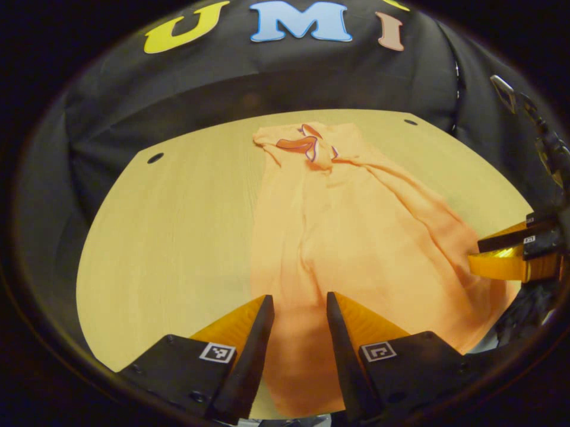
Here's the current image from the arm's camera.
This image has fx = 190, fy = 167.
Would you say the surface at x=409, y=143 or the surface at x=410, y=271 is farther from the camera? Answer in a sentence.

The surface at x=409, y=143 is the more distant one.

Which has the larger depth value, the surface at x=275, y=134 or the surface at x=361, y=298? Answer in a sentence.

The surface at x=275, y=134 is the more distant one.

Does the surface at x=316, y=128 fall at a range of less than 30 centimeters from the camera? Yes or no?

No

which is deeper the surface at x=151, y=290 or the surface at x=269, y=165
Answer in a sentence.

The surface at x=269, y=165 is further away.

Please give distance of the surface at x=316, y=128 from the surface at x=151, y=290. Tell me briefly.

Somewhere around 48.8 centimeters.

